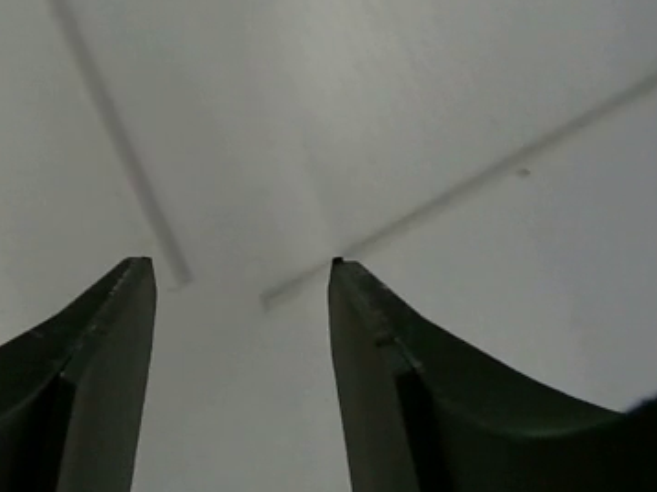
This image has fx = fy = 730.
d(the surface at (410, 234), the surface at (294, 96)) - 64 mm
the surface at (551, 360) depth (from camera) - 287 mm
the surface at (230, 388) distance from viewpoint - 275 mm
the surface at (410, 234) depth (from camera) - 243 mm
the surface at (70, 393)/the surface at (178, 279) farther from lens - The surface at (178, 279)
